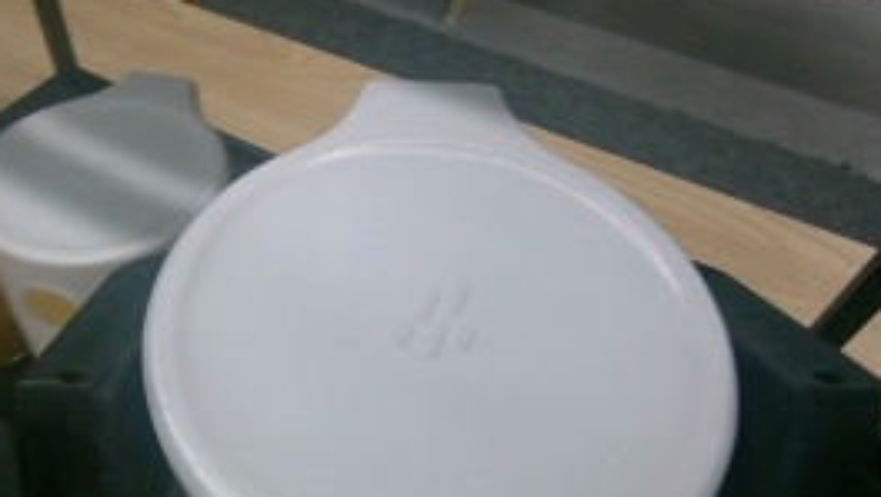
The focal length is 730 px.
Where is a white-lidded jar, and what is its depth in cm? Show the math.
Pixel: (442, 365)
Edge pixels: (145, 365), (732, 365)
Size in the image = 732 - 145 = 587 px
Actual size ≈ 6.0 cm
Distance from the camera = focal length × actual size / size in the image = 730 × 6.0 / 587 = 7.5 cm
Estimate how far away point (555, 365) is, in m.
0.075
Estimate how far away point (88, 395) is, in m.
0.068
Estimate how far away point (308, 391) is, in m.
0.072
